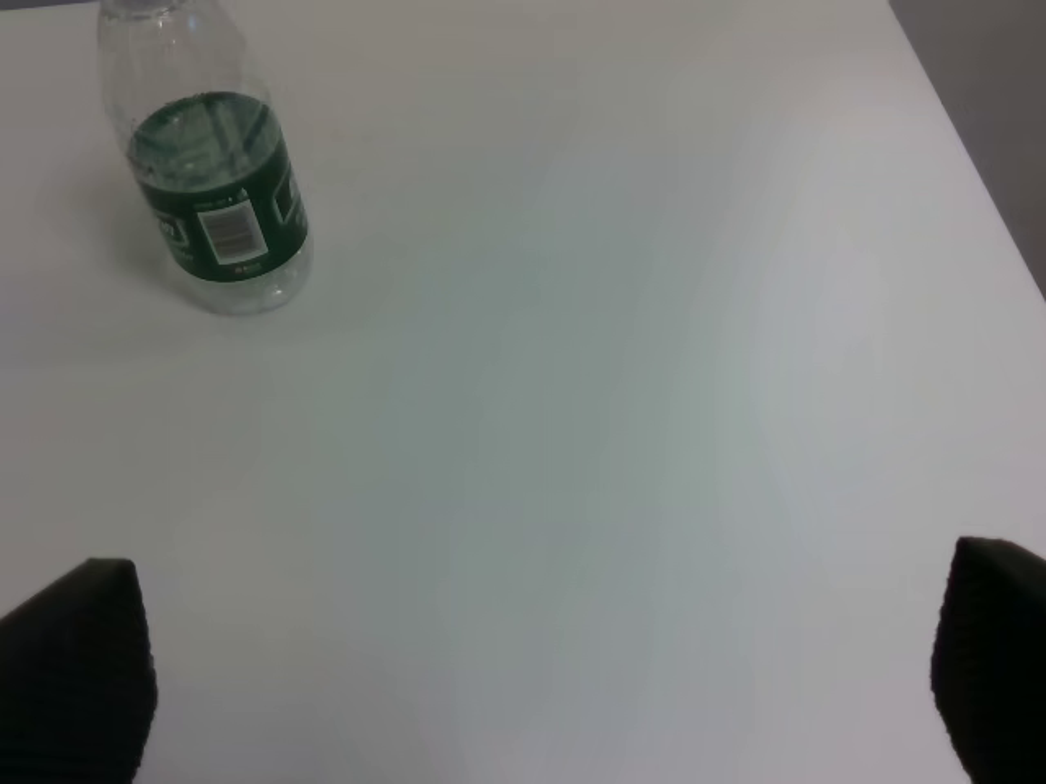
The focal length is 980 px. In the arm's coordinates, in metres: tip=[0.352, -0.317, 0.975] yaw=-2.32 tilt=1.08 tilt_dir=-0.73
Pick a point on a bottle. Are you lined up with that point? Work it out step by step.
Bottle: pixel (190, 113)
Going straight down, the gripper lands: below the image
Gap right in the image ≈ -0.125 m
Gap up in the image ≈ 0.255 m
Image right, in the arm's axes = (cos(yaw), sin(yaw)) = (cos(-2.32), sin(-2.32)) = (-0.681, -0.732)
Image up, in the arm's axes = (-sin(yaw), cos(yaw)) = (0.732, -0.681)
Move = gap right × image right + gap up × image up = -0.125 × (-0.681, -0.732) + 0.255 × (0.732, -0.681) = (0.272, -0.082) m
Goal = tip + move = (0.352, -0.317) + (0.272, -0.082) = (0.624, -0.399) m
Distance to move = √(0.272² + (-0.082)²) = 0.284 m
Lined up (within 0.02 m)? 0.284 ≥ 0.02, so no
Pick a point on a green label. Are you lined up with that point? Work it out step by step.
Green label: pixel (234, 221)
Going straight down, the gripper lands: below the image
Gap right in the image ≈ -0.120 m
Gap up in the image ≈ 0.249 m
Image right, in the arm's axes = (cos(yaw), sin(yaw)) = (cos(-2.32), sin(-2.32)) = (-0.681, -0.732)
Image up, in the arm's axes = (-sin(yaw), cos(yaw)) = (0.732, -0.681)
Move = gap right × image right + gap up × image up = -0.120 × (-0.681, -0.732) + 0.249 × (0.732, -0.681) = (0.264, -0.082) m
Goal = tip + move = (0.352, -0.317) + (0.264, -0.082) = (0.616, -0.399) m
Distance to move = √(0.264² + (-0.082)²) = 0.276 m
Lined up (within 0.02 m)? 0.276 ≥ 0.02, so no
